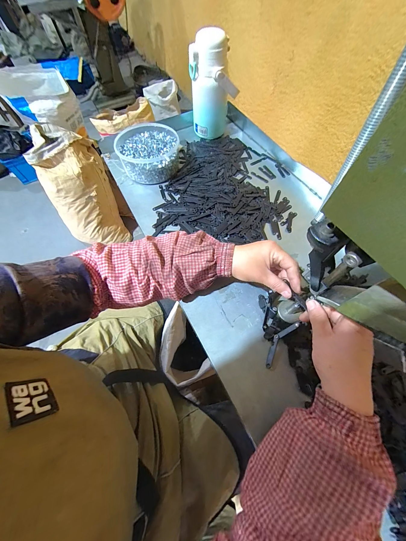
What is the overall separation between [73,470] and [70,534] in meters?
0.040

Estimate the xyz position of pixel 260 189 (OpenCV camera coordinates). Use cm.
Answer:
(13.7, -19.4, 48.8)

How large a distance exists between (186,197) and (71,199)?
2.926 feet

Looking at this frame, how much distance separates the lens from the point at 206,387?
3.150ft

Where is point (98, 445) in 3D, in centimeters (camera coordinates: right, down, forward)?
(-11.0, 18.4, 21.5)

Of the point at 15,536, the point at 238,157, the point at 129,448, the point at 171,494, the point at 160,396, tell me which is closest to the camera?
the point at 15,536

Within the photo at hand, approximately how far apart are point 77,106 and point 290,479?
1.700 meters

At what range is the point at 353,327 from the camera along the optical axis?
0.752ft

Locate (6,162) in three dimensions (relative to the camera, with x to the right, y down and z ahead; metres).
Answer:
(-1.500, -0.820, 1.552)

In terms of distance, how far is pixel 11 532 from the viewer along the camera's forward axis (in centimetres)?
13.3

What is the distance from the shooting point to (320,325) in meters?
0.260

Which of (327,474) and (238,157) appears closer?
(327,474)

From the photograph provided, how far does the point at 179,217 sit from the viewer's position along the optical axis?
44.9 cm

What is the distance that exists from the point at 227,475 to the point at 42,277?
472 mm

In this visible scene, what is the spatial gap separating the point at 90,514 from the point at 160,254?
0.916 feet

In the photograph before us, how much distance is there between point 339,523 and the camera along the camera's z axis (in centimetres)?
16.9

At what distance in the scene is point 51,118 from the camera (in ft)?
3.692

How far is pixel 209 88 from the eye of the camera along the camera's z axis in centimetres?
48.6

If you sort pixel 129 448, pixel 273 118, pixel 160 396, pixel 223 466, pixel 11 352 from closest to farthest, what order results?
pixel 11 352, pixel 129 448, pixel 223 466, pixel 160 396, pixel 273 118

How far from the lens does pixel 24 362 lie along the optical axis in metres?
0.213

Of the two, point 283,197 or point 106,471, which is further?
point 283,197

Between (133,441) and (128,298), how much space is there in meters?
0.190

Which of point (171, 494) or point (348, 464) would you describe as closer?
point (348, 464)
